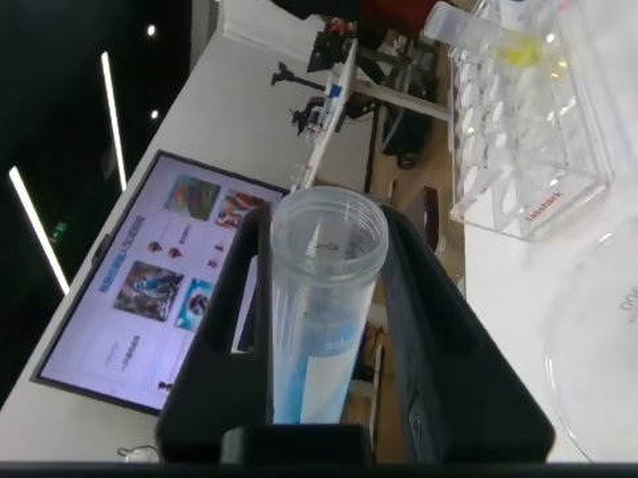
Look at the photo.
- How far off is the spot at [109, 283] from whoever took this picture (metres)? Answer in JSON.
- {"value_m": 2.74}
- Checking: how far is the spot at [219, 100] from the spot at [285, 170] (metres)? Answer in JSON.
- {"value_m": 1.03}
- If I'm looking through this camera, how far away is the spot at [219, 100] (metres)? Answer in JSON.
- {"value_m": 4.14}
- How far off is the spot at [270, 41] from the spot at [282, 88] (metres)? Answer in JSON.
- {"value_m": 0.63}
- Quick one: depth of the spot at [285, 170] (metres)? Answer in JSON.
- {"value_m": 3.87}
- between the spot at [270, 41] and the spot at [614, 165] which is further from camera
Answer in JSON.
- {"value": "spot at [270, 41]"}
